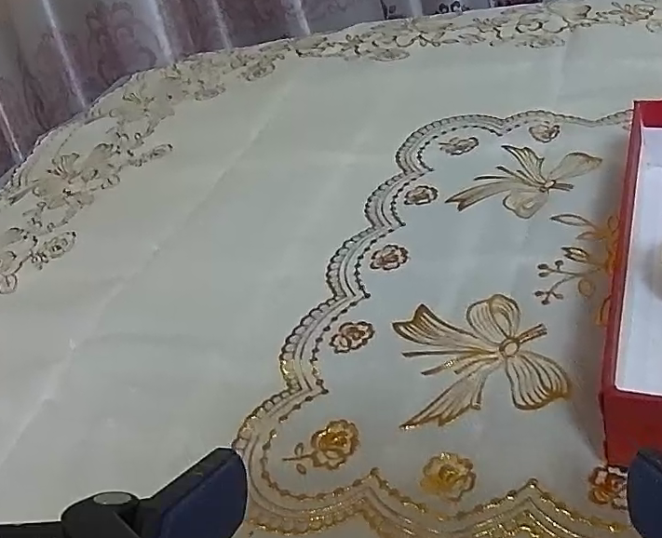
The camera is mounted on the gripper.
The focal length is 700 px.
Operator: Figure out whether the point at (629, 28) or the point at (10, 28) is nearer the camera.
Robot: point at (629, 28)
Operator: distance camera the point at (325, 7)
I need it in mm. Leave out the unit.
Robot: 953
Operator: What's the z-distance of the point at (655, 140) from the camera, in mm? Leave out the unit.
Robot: 299
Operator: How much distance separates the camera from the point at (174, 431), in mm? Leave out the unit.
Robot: 262
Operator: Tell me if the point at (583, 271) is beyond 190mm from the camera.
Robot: Yes.
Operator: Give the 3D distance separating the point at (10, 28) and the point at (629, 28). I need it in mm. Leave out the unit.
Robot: 688
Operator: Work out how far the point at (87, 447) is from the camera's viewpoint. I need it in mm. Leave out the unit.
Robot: 270
